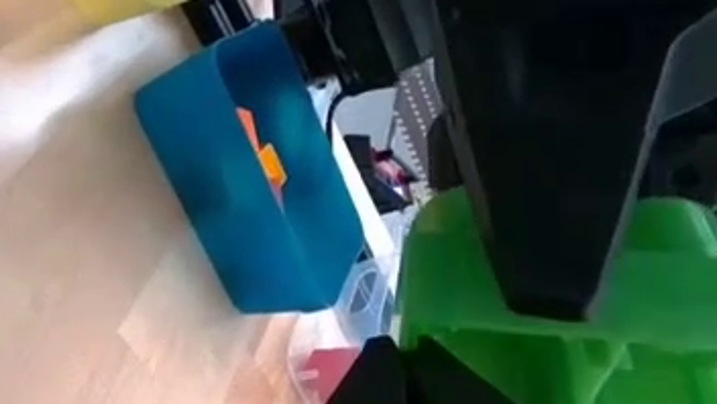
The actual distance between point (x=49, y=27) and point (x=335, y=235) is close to 26.1 centimetres.
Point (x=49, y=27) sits 37.2 centimetres from the camera.
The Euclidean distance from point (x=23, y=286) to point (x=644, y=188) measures 26.4 centimetres.
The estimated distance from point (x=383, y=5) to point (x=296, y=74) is 8.5 centimetres.
